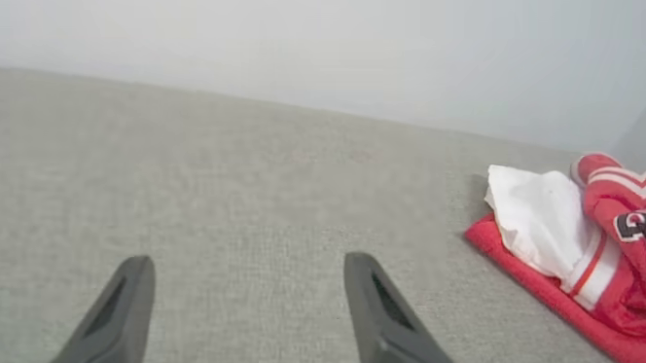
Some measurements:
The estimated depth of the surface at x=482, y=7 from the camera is 61.0 centimeters.
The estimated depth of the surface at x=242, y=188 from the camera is 30.6 centimeters.
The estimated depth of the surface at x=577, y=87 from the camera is 72.4 centimeters.
